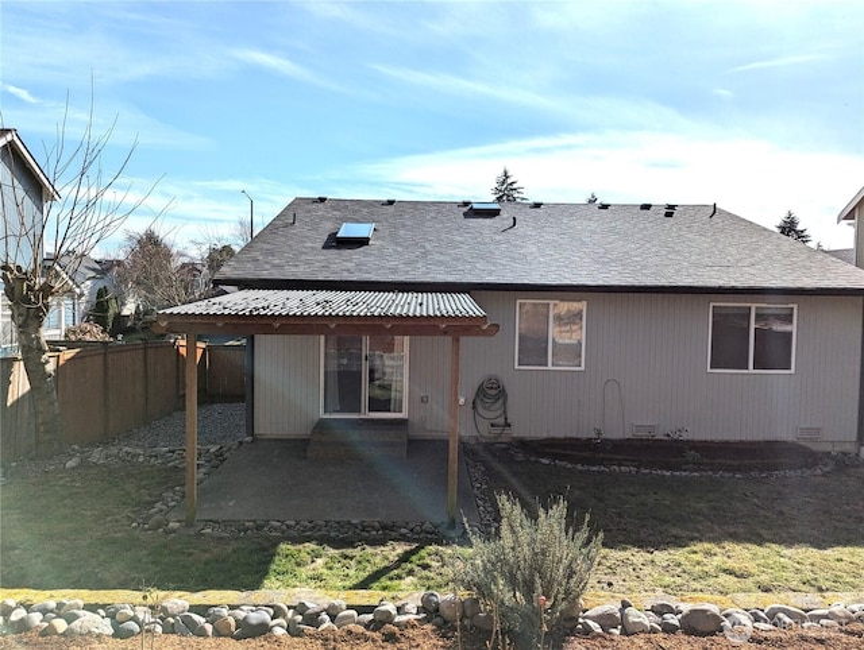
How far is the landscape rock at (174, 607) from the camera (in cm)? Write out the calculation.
Opposite edges: (160, 610), (189, 603)
Actual size ~ 20.9 cm
Size in pixels = sqrt((189 - 160)**2 + (610 - 603)**2) = 30 px
Focal length ~ 520 px
Distance = focal length * actual size / size in pixels = 520 * 20.9 / 30 = 362.3 cm
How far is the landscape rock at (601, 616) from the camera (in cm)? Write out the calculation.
Opposite edges: (582, 617), (621, 617)
Actual size ~ 26.8 cm
Size in pixels = 621 - 582 = 39 px
Distance = focal length * actual size / size in pixels = 520 * 26.8 / 39 = 357.3 cm
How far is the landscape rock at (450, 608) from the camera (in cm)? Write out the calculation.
Opposite edges: (450, 594), (450, 622)
Actual size ~ 19.7 cm
Size in pixels = 622 - 594 = 28 px
Distance = focal length * actual size / size in pixels = 520 * 19.7 / 28 = 365.9 cm
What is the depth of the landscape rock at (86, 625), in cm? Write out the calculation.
Opposite edges: (65, 630), (113, 630)
Actual size ~ 31.2 cm
Size in pixels = 113 - 65 = 48 px
Distance = focal length * actual size / size in pixels = 520 * 31.2 / 48 = 338.0 cm
